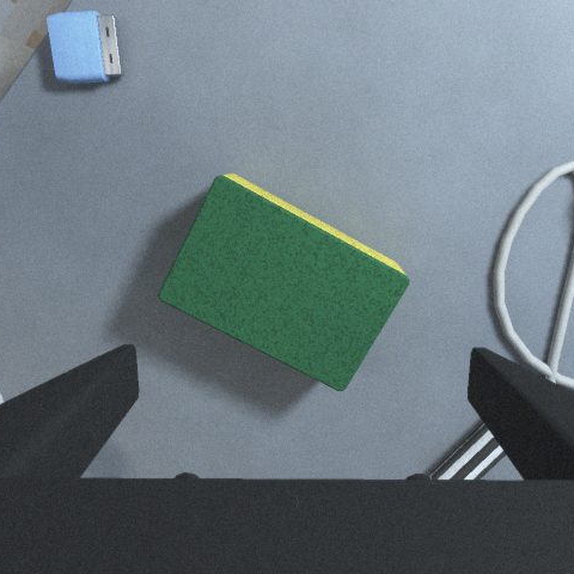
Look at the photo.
Operator: What move in the gripper's own frame would carry the fingertips to the sponge? Round it.
Robot: left 1 cm, up 0 cm and forward 10 cm
Operator: How far off is the plug from the hand's fingertips?
A) 33 cm
B) 20 cm
Robot: B
Operator: Check the distance from my fingertips to point (x=258, y=341).
A) 23 cm
B) 5 cm
C) 2 cm
D) 10 cm
Robot: D
Operator: Quick one: gripper-relative move to point (x=543, y=0), all three components?
A) left 12 cm, up 13 cm and forward 13 cm
B) right 12 cm, down 13 cm and forward 13 cm
C) right 12 cm, up 13 cm and forward 13 cm
D) left 12 cm, down 13 cm and forward 13 cm
Robot: C
Operator: At what distance from the camera does point (x=80, y=306) appear?
A) 4 cm
B) 15 cm
C) 8 cm
D) 29 cm
Robot: D
